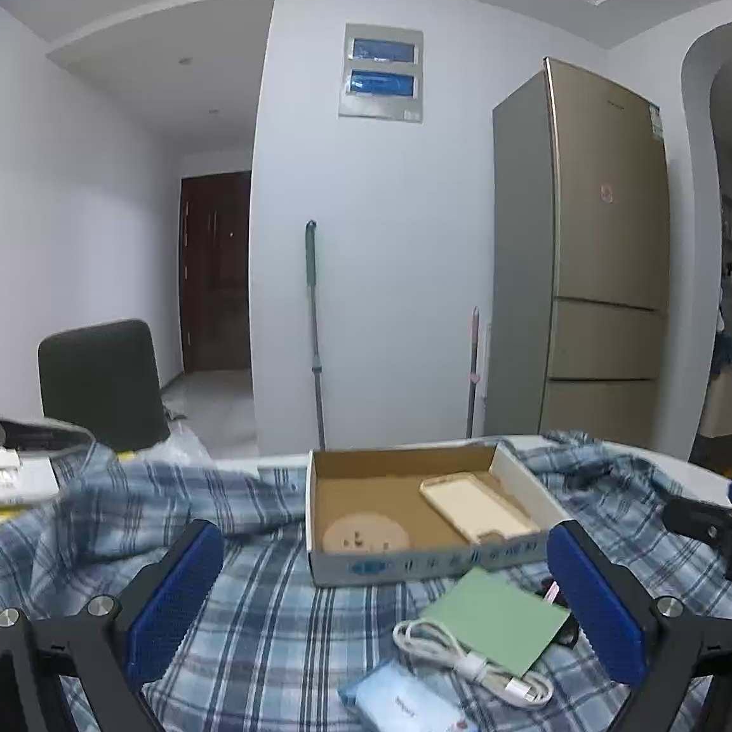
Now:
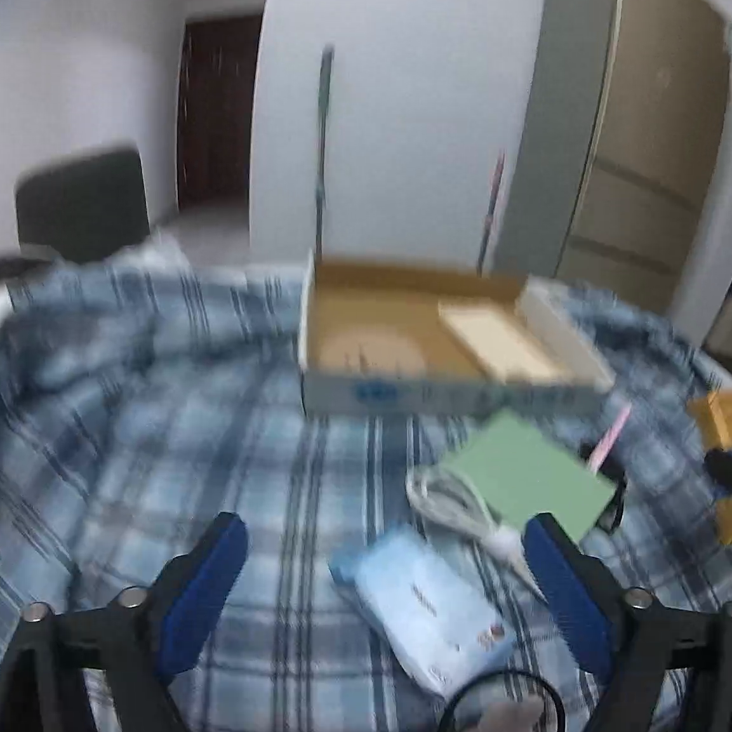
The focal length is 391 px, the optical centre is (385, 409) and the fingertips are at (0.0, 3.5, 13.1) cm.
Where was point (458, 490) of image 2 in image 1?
[435, 633]
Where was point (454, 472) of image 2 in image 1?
[431, 621]
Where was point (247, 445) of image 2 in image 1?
[271, 610]
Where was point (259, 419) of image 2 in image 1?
[279, 590]
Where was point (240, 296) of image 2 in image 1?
[254, 485]
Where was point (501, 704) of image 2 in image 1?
out of view
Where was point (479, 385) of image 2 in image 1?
[453, 549]
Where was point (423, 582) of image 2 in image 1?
[404, 695]
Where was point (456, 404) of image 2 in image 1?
[435, 568]
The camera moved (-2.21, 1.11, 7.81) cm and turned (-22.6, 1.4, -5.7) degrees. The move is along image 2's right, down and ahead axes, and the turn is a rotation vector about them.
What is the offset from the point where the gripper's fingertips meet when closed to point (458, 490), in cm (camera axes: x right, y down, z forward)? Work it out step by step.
Same point in image 1: (435, 633)
Lens distortion: large, but it mostly cancels out here
Corrected for the turn = (435, 633) rotated by (22.6, -1.4, 5.7) degrees = (407, 461)
Parallax in x = 407 - 458 = -51 px
Pixels from centre = 407 - 385 = 22 px
Depth = (focal length × move right - pixels from centre × move ahead) / parallax = (391 × (-2.21) - 22 × 7.81) / (-51) = (-864.11 - 171.82) / (-51) = -1035.93 / (-51) = 20.3 cm
Right of the camera = (x - centre x) × depth / focal length = (458 - 385) × 20.3 / 391 = 3.8 cm
Down from the camera = (y - centre y) × depth / focal length = (490 - 409) × 20.3 / 391 = 4.2 cm
From the fingertips = (right, down, depth) - fingertips = (3.8, 4.2, 20.3) - (0.0, 3.5, 13.1) = (3.8, 0.7, 7.2) cm
Between the fingers? no
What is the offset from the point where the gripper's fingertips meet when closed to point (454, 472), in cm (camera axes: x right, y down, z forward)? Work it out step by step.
Same point in image 1: (431, 621)
Lens distortion: large, but it mostly cancels out here
Corrected for the turn = (431, 621) rotated by (22.6, -1.4, 5.7) degrees = (405, 452)
Parallax in x = 405 - 454 = -49 px
Pixels from centre = 405 - 385 = 20 px
Depth = (focal length × move right - pixels from centre × move ahead) / parallax = (391 × (-2.21) - 20 × 7.81) / (-49) = (-864.11 - 156.2) / (-49) = -1020.31 / (-49) = 20.8 cm
Right of the camera = (x - centre x) × depth / focal length = (454 - 385) × 20.8 / 391 = 3.7 cm
Down from the camera = (y - centre y) × depth / focal length = (472 - 409) × 20.8 / 391 = 3.4 cm
From the fingertips = (right, down, depth) - fingertips = (3.7, 3.4, 20.8) - (0.0, 3.5, 13.1) = (3.7, -0.1, 7.7) cm
Between the fingers? no
